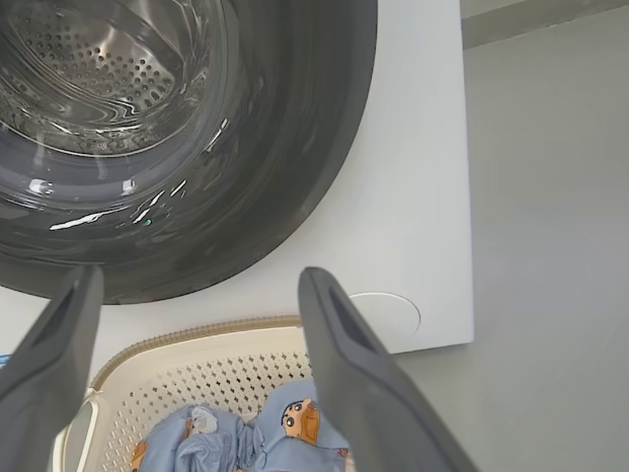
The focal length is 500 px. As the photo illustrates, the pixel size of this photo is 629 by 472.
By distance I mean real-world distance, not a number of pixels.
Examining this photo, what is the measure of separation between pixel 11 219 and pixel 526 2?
3.733 ft

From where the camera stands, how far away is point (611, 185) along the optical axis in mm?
802

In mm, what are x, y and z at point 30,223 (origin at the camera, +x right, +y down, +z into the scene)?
(-266, -13, 428)

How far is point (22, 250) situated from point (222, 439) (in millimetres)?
275

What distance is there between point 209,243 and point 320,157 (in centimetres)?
12.4

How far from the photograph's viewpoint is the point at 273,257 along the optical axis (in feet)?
1.663

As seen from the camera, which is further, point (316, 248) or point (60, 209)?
point (316, 248)

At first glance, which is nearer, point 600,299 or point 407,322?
point 407,322

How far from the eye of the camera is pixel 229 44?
0.359 metres

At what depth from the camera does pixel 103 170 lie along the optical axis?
46.5cm

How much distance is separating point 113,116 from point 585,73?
0.908 metres

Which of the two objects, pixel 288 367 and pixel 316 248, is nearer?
pixel 316 248

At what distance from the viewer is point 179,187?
16.48 inches

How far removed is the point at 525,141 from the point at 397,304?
1.616ft

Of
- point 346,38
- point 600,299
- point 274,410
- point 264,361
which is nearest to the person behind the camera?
point 346,38

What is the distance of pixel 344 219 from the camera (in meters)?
0.484

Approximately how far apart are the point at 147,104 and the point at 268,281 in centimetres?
21.7

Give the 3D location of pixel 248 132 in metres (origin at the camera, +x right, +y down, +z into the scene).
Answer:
(-0.050, -0.080, 0.384)

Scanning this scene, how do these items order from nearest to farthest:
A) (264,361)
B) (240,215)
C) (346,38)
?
(346,38)
(240,215)
(264,361)

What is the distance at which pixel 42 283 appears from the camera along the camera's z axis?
45.1 cm

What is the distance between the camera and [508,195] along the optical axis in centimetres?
83.0

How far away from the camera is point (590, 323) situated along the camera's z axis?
2.100 ft

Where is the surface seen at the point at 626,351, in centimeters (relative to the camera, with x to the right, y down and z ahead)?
(31.9, 12.2, 60.6)
